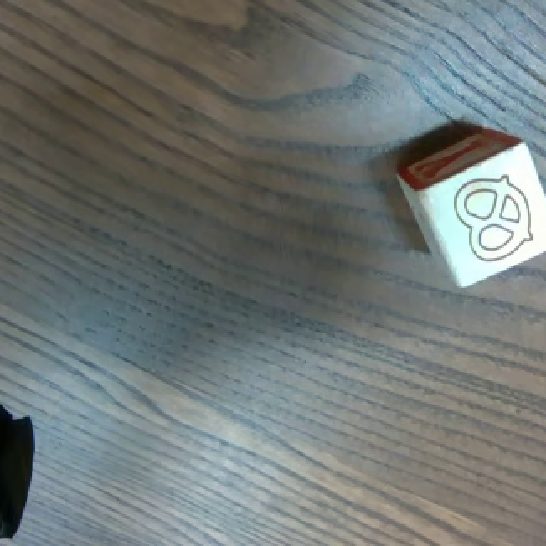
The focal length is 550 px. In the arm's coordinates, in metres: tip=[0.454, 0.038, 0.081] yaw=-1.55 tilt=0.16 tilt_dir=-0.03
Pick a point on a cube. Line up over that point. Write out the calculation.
Cube: at (471, 186)
Spot straight below the gripper: (277, 271)
Gap right in the picture ~ 0.049 m
Gap up in the picture ~ 0.034 m
Picture right, in the arm's axes = (cos(yaw), sin(yaw)) = (cos(-1.55), sin(-1.55)) = (0.021, -1.000)
Picture up, in the arm's axes = (-sin(yaw), cos(yaw)) = (1.000, 0.021)
Move = gap right * picture right + gap up * picture up = 0.049 * (0.021, -1.000) + 0.034 * (1.000, 0.021) = (0.035, -0.048) m
Target = tip + move = (0.454, 0.038) + (0.035, -0.048) = (0.489, -0.010) m
Length of the move = sqrt(0.035**2 + (-0.048)**2) = 0.059 m
Lined up before moving (within 0.02 m)? 0.059 >= 0.02, so no
